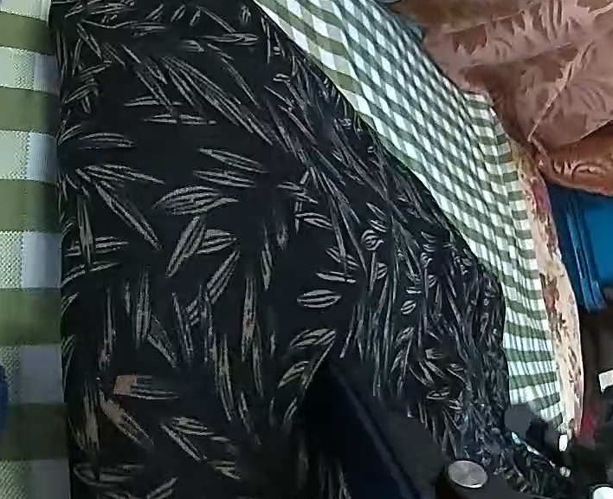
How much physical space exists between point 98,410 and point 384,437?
0.166 ft

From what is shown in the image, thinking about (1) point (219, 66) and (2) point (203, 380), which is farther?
(1) point (219, 66)

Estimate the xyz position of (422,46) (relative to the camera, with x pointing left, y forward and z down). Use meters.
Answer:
(-0.143, 0.576, -0.227)

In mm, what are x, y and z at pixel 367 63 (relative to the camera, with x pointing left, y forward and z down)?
(-53, 402, -143)

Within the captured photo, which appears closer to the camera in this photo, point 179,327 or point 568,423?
point 179,327

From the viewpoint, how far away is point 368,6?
1.458ft

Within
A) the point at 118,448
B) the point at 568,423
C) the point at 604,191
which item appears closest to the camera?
the point at 118,448

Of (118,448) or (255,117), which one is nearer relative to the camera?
(118,448)

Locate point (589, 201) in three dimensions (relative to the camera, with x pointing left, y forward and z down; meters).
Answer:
(-0.530, 0.885, -0.080)

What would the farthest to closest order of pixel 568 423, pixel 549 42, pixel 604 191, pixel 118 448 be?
1. pixel 604 191
2. pixel 568 423
3. pixel 549 42
4. pixel 118 448

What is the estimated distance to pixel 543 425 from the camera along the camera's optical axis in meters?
0.258

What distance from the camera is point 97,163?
0.102m

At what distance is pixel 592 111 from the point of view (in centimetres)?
74.8

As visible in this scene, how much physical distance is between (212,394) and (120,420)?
0.017 meters

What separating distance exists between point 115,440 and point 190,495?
0.054 ft

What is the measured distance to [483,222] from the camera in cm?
54.1

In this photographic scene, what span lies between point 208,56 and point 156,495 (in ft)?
0.328

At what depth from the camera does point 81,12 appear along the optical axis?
119 millimetres

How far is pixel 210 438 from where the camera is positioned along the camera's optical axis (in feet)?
0.297

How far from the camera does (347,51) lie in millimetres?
364

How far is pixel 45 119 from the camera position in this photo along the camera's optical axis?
0.425 ft

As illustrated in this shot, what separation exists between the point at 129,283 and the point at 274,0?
0.261m

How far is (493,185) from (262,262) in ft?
1.964
